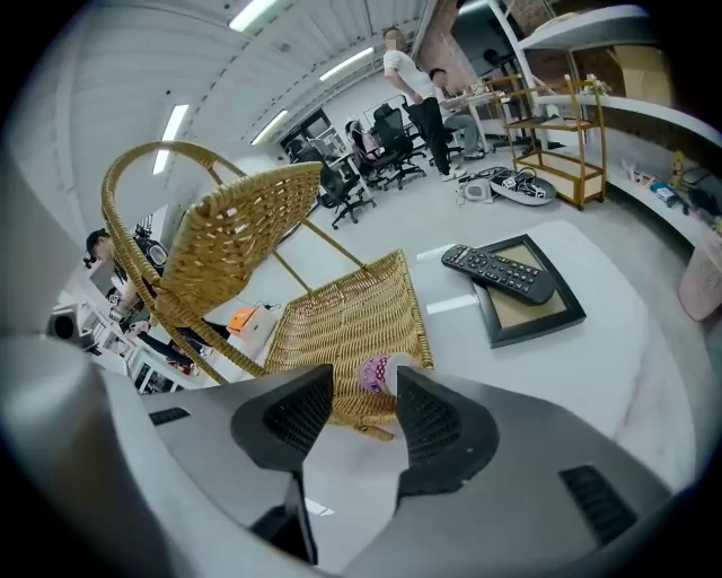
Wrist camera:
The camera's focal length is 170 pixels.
Which one is deeper in the image, point (307,199) or point (289,236)? Answer: Point (289,236).
How far does the camera sit from point (256,359)? Answer: 357 millimeters.
How long would a straight line from point (289,236) to point (317,300) be? Answer: 4449 millimeters.
Give me the depth of point (332,200). Answer: 1925 millimeters.
Tell me the distance between the camera and point (348,360). Answer: 211 millimeters.
